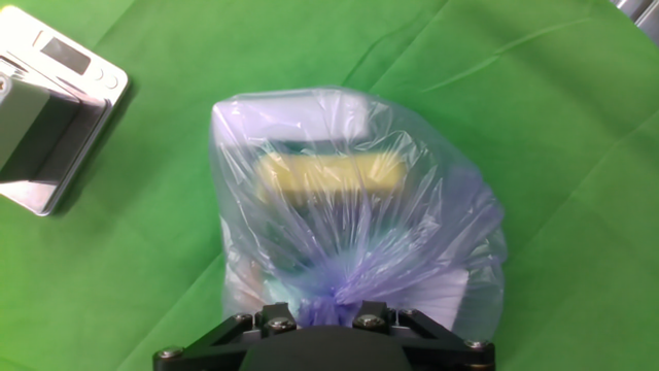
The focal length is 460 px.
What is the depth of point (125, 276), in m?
0.369
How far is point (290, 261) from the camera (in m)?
0.249
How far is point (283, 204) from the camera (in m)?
0.251
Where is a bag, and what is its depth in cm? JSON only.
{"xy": [362, 212], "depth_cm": 25.2}
